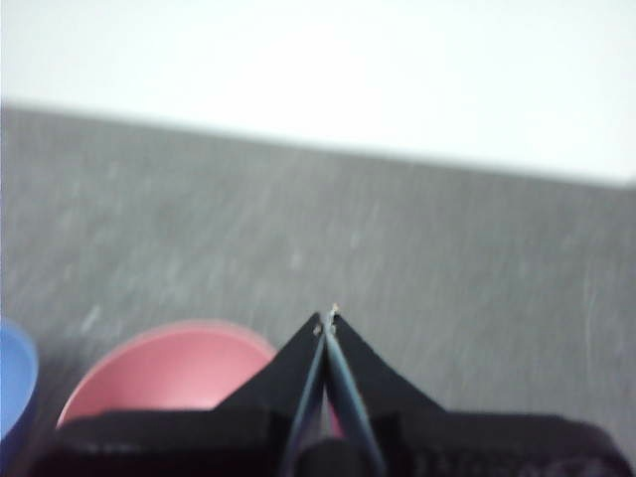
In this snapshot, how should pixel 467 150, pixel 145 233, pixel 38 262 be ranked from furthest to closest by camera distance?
1. pixel 467 150
2. pixel 145 233
3. pixel 38 262

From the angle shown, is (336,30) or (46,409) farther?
(336,30)

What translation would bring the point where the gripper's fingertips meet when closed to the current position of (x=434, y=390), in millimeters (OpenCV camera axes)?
(97, 111, 267)

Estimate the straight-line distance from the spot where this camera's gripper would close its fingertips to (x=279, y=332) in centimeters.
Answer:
32.7

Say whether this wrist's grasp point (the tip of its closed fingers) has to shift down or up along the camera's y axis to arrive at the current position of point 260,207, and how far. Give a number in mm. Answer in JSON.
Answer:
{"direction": "up", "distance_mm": 69}

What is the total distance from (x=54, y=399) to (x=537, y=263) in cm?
53.4

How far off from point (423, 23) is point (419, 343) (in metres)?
0.501

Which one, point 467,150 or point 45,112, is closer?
point 467,150

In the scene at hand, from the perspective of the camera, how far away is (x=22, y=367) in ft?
1.143

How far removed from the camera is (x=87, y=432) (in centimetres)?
5.4

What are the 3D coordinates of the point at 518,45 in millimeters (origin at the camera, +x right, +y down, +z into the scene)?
(291, -291, 681)

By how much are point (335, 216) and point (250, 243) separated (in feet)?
0.434

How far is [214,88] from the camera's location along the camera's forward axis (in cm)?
81.4

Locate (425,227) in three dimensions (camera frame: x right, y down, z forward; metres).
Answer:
(0.138, -0.014, 0.620)

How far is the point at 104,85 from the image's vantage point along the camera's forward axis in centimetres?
85.3

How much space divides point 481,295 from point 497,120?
1.212ft

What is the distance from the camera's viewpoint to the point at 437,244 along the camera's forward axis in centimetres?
58.7

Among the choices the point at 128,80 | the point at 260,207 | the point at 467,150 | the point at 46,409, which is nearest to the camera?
the point at 46,409

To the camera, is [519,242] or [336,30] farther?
[336,30]

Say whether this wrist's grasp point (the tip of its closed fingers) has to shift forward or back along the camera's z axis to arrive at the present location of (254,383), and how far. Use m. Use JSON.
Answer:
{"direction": "back", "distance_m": 0.045}

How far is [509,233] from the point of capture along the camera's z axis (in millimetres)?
617

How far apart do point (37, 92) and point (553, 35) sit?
3.062 feet

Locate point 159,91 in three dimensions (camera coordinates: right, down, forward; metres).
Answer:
(-0.310, -0.271, 0.838)

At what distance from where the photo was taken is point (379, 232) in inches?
23.86

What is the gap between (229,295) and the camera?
1.608ft

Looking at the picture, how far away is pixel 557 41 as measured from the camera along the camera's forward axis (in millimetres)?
667

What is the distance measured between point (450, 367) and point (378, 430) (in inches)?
15.01
